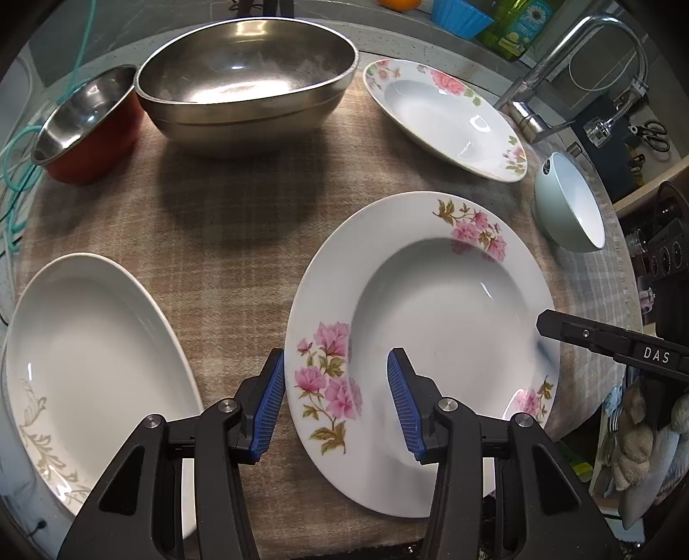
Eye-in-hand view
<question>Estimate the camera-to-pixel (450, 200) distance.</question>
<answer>16 cm</answer>
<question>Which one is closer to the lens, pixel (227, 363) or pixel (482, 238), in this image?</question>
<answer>pixel (227, 363)</answer>
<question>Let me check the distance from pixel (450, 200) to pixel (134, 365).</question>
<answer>22 cm</answer>
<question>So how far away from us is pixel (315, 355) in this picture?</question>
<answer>12 cm</answer>
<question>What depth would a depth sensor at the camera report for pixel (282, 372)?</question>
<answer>11 cm</answer>
